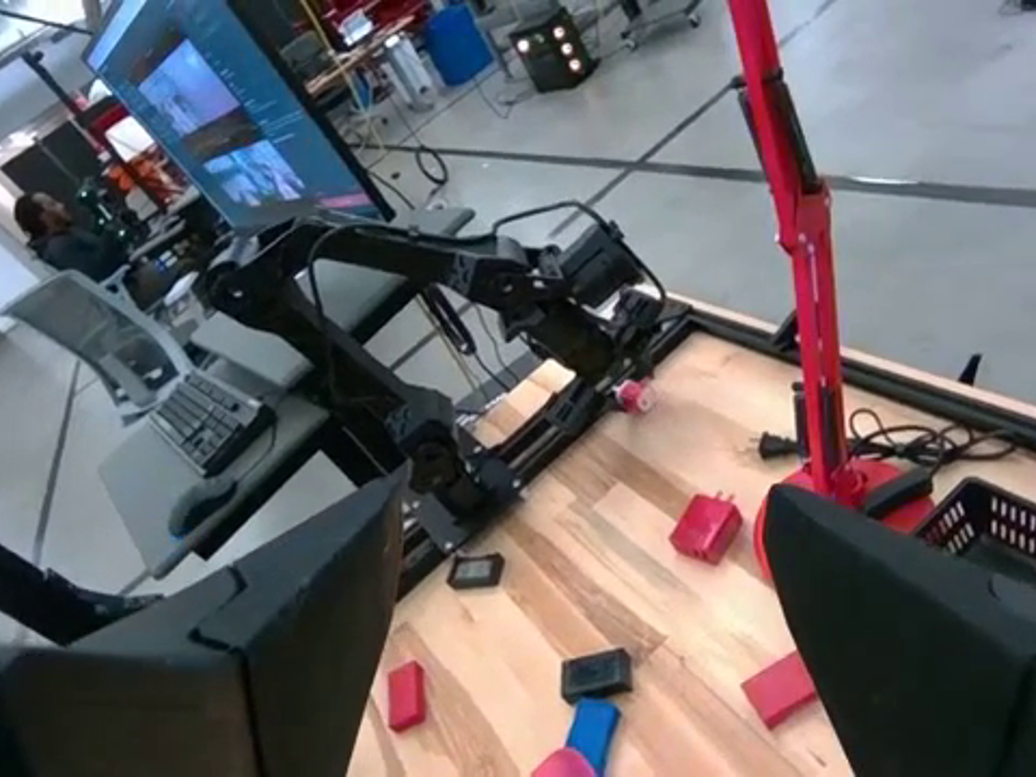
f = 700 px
Q1. the red plug block at pixel x=709, y=525 how wide
No need to be exact.
A1. Roughly 5 cm.

Q2. The blue block at pixel x=598, y=715 to the red plug block at pixel x=709, y=525, how far? No need to be exact.
A2. Roughly 20 cm.

Q3. Tell me the distance from the viewpoint to the red plug block at pixel x=709, y=525. No need to be exact.
A3. Roughly 66 cm.

